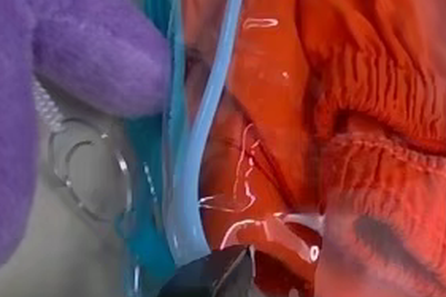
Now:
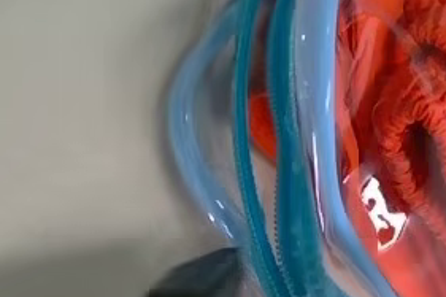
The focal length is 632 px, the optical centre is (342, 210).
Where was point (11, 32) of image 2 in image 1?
out of view
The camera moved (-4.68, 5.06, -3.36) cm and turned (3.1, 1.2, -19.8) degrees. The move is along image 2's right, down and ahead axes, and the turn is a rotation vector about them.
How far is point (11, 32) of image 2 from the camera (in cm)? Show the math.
Same point in image 1: out of view, so can't triangulate
Depth by eye ≈ 10.6 cm
